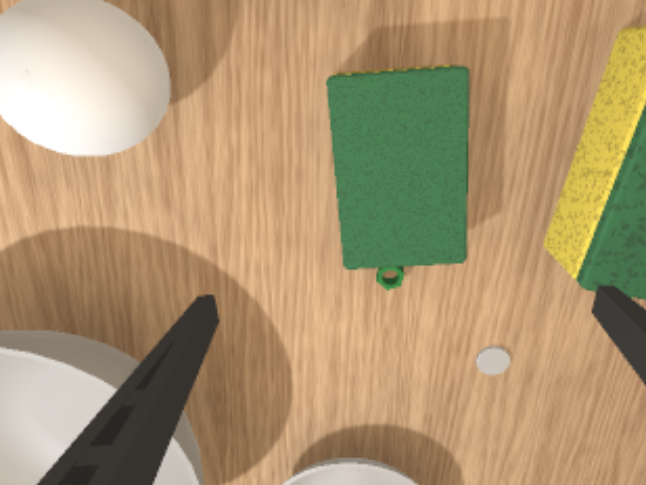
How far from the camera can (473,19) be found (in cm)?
15.6

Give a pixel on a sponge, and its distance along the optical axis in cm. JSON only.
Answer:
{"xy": [402, 164], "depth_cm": 16.2}

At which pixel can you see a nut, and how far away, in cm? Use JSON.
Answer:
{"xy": [389, 281], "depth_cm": 21.3}

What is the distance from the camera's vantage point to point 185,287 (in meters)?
0.230

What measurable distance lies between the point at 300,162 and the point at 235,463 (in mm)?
204

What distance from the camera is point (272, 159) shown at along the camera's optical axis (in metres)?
0.193

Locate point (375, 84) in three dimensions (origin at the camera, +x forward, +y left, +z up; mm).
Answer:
(149, -21, 62)

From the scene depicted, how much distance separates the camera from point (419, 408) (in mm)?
253

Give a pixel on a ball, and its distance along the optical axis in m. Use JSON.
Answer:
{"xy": [74, 74], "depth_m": 0.129}

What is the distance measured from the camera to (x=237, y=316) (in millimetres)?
235

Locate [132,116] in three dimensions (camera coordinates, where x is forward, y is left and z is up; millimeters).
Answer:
(146, 68, 46)

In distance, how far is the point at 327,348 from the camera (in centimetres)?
23.9

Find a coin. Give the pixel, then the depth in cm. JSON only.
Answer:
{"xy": [492, 360], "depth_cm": 23.0}

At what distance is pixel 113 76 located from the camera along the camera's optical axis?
0.135 m

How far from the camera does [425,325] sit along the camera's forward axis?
0.226 metres
